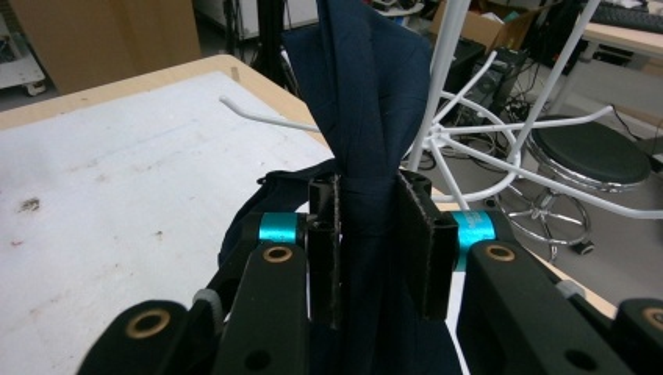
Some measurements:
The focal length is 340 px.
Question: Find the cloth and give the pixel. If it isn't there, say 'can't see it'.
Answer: (368, 94)

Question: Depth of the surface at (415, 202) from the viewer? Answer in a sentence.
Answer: That's 8.7 centimetres.

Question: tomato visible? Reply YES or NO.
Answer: NO

